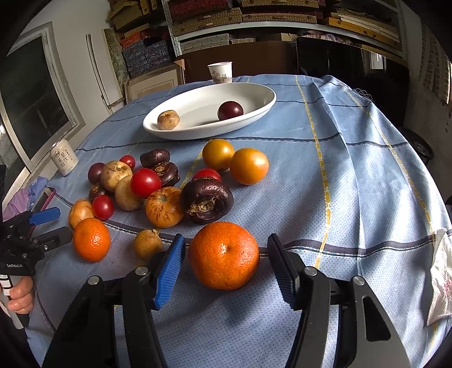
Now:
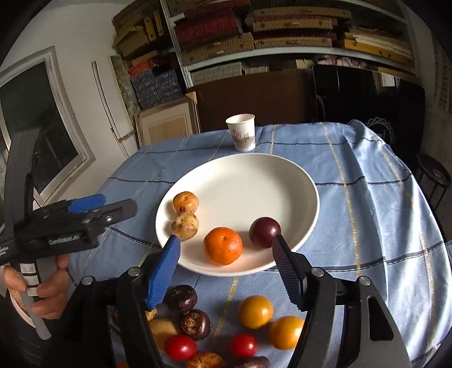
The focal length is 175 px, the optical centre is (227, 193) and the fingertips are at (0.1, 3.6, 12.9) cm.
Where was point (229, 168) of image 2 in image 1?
[207, 93]
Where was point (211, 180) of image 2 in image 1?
[191, 103]
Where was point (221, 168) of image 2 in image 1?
[200, 94]
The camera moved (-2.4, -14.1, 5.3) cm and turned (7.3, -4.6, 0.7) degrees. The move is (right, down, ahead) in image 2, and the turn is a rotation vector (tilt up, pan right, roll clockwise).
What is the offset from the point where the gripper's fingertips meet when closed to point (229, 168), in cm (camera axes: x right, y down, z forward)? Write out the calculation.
Match in image 1: (207, 93)
Lens distortion: too large to triangulate
Estimated depth: about 35.7 cm
Right of the camera = (x - centre x) * depth / focal length = (229 - 227) * 35.7 / 175 = 0.4 cm
Down from the camera = (y - centre y) * depth / focal length = (168 - 193) * 35.7 / 175 = -5.1 cm
Offset = (right, down, depth) - fingertips = (0.4, -5.1, 35.7) - (0.1, 3.6, 12.9) = (0.3, -8.7, 22.8) cm
Would the fingertips close on that exact spot? no
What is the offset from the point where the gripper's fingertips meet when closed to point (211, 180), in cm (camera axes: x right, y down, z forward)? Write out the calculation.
Match in image 1: (191, 103)
Lens distortion: too large to triangulate
Estimated depth: about 35.1 cm
Right of the camera = (x - centre x) * depth / focal length = (211 - 227) * 35.1 / 175 = -3.2 cm
Down from the camera = (y - centre y) * depth / focal length = (180 - 193) * 35.1 / 175 = -2.6 cm
Offset = (right, down, depth) - fingertips = (-3.2, -2.6, 35.1) - (0.1, 3.6, 12.9) = (-3.3, -6.2, 22.2) cm
Would the fingertips close on that exact spot? no
